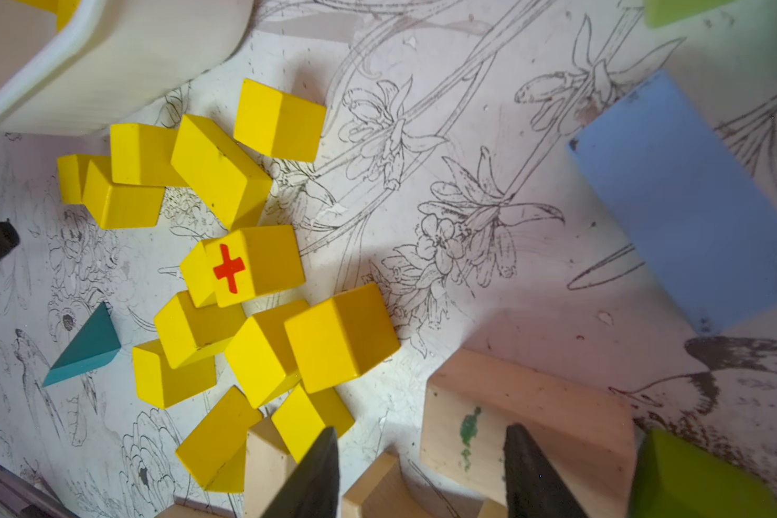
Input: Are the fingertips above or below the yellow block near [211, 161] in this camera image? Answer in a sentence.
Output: In the camera image, the fingertips are below the yellow block near [211, 161].
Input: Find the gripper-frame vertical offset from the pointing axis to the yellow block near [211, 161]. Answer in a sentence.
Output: You need 4.3 centimetres up.
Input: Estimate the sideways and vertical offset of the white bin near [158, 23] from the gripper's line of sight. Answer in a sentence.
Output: The move is 11.0 centimetres left and 9.9 centimetres up.
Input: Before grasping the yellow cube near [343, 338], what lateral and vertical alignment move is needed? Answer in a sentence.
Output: That's 2.9 centimetres left and 0.1 centimetres up.
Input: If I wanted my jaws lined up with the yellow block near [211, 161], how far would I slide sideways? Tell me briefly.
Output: Best guess: 10.8 centimetres left.
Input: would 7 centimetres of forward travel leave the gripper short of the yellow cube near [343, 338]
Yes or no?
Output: No
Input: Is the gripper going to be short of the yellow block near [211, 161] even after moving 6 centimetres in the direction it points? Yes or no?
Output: Yes
